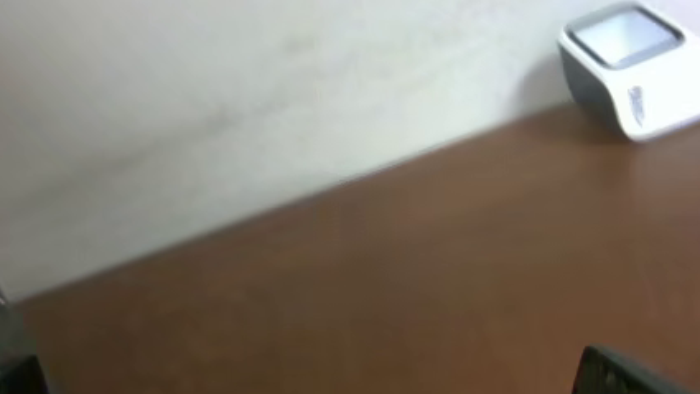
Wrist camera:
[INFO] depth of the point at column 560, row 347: 330 mm.
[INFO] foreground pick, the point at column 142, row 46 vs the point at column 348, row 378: The point at column 348, row 378.
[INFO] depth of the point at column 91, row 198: 658 mm.
